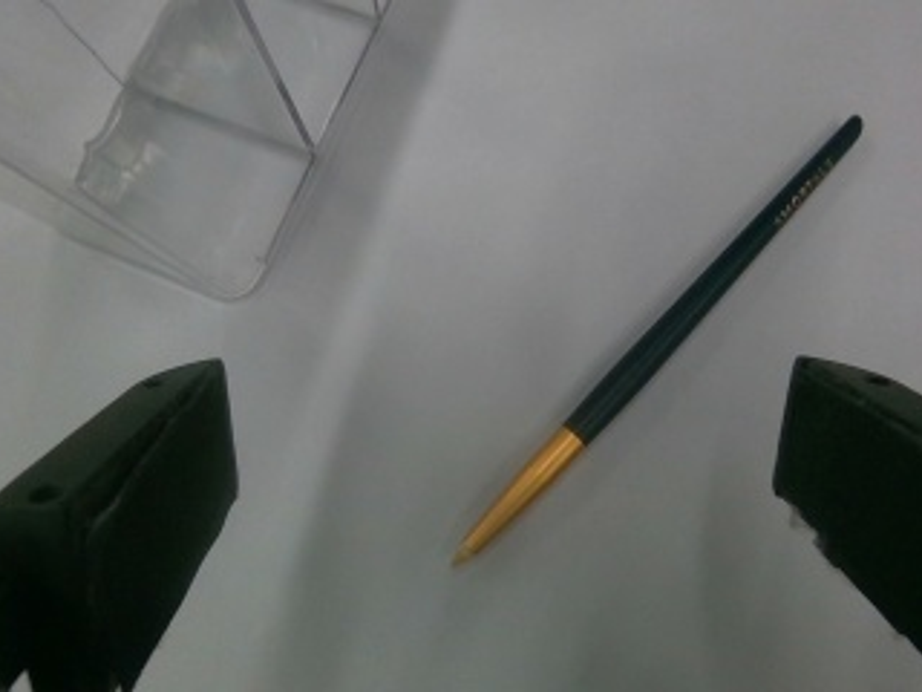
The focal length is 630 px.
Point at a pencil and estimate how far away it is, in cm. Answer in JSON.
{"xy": [606, 399], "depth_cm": 14.6}
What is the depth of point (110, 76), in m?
0.161
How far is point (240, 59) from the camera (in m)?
0.164
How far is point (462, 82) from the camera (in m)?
0.164
